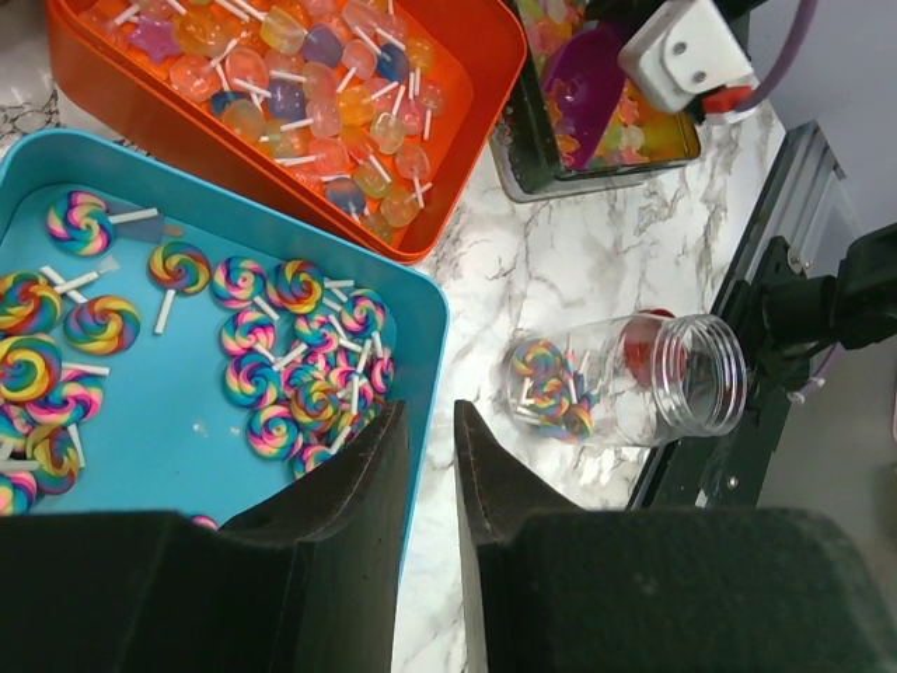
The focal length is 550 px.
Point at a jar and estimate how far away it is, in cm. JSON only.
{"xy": [646, 379], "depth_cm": 26.8}
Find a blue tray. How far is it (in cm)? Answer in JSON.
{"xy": [166, 447], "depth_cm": 24.4}
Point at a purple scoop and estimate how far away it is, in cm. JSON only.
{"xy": [583, 66], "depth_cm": 39.2}
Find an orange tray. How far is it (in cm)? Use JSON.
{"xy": [478, 35], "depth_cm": 34.1}
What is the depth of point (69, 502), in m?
0.222
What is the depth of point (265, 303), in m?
0.274
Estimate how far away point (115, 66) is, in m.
0.208
